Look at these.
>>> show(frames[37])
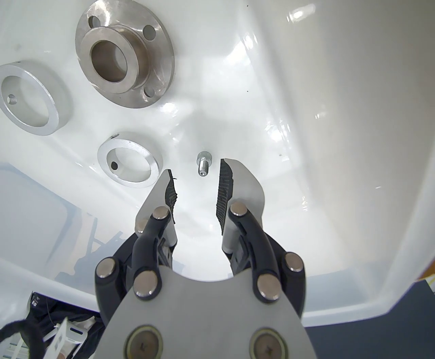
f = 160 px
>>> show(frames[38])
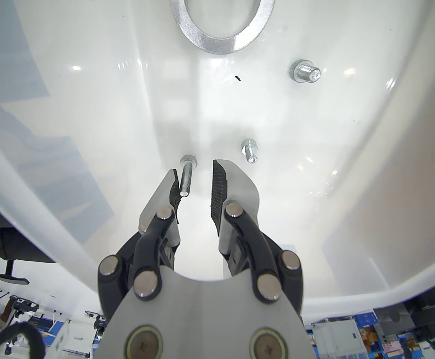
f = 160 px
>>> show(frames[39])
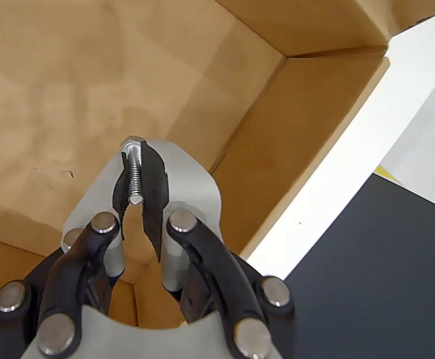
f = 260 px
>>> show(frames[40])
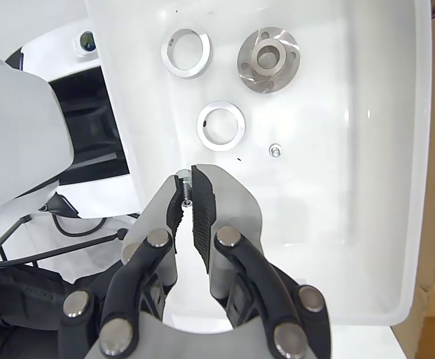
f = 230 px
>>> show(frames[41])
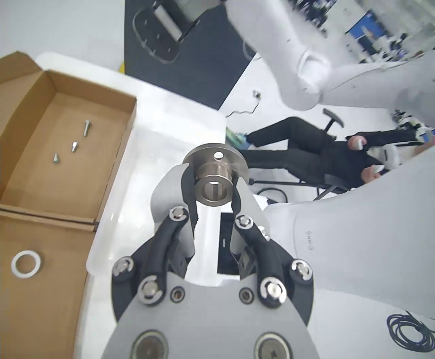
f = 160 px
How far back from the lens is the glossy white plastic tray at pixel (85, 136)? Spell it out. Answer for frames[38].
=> Thirteen centimetres
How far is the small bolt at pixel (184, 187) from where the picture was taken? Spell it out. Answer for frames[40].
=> Twelve centimetres
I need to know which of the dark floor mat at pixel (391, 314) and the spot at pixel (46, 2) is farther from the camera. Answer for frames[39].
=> The dark floor mat at pixel (391, 314)
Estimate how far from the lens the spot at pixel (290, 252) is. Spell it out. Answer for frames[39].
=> Twenty-six centimetres
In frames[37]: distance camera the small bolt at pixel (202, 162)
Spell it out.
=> Fourteen centimetres
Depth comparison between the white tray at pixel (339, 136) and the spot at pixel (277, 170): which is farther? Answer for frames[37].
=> The spot at pixel (277, 170)
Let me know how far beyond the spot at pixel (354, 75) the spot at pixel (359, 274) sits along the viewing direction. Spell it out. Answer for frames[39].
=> Sixty-four centimetres
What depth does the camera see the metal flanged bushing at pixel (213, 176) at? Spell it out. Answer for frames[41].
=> Thirteen centimetres
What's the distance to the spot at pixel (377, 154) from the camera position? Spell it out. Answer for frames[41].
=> Ninety-nine centimetres
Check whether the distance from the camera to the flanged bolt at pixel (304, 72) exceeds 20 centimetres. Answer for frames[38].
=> Nope
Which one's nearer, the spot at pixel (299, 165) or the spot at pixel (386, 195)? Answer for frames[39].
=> The spot at pixel (299, 165)
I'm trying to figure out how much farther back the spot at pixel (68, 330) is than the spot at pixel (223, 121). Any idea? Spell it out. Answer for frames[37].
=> Fifty-six centimetres
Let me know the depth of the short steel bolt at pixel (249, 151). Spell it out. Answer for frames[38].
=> Thirteen centimetres
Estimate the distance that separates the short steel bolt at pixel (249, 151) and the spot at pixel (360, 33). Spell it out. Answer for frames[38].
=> Ten centimetres
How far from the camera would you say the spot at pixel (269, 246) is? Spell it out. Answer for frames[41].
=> Eight centimetres
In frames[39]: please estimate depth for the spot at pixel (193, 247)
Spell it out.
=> Eight centimetres
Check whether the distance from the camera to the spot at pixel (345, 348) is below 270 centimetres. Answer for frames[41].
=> Yep
